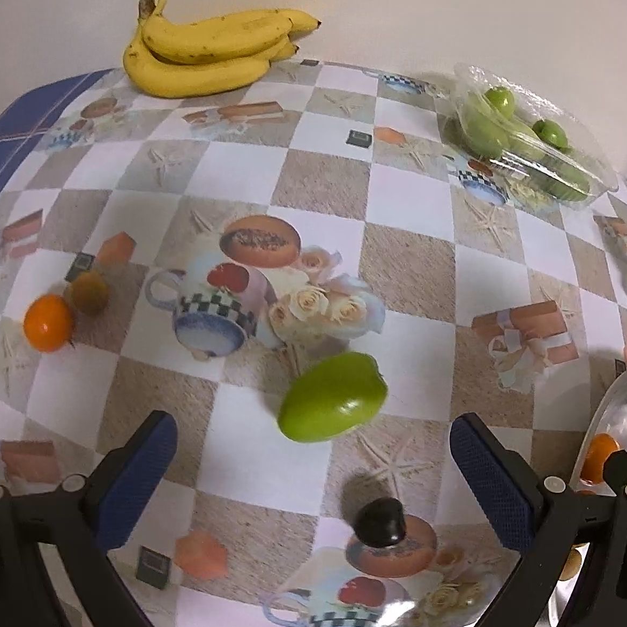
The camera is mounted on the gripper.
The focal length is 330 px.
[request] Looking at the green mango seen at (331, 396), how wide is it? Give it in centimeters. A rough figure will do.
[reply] 3cm
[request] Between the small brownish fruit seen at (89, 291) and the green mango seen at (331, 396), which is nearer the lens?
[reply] the green mango
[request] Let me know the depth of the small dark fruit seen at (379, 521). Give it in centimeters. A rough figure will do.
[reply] 14cm
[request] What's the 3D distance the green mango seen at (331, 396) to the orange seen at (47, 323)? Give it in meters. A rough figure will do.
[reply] 0.17m
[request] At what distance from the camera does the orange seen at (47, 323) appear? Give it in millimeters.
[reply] 152mm
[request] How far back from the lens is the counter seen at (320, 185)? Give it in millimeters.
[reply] 229mm
